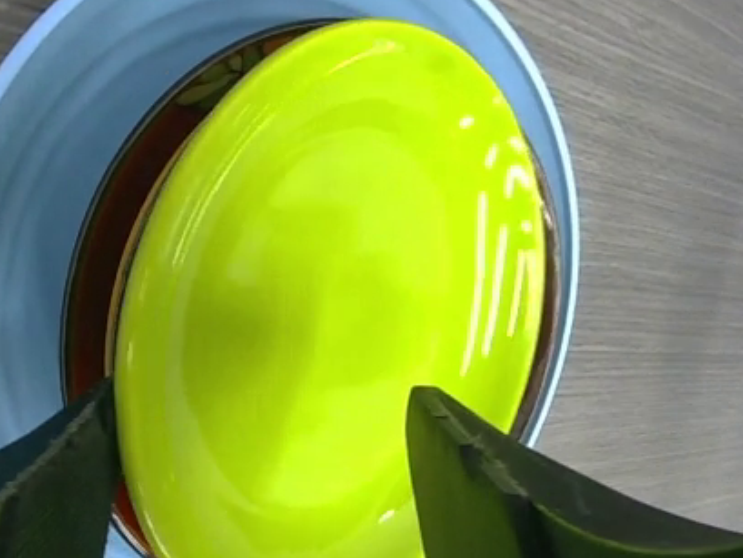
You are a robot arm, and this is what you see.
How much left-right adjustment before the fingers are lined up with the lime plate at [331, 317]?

0.6 inches right

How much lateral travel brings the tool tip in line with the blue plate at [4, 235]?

2.2 inches left

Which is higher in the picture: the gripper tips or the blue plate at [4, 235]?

the blue plate at [4, 235]

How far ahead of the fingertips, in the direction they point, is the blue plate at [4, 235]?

about 1.1 inches

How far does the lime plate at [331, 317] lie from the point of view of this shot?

about 6.9 inches

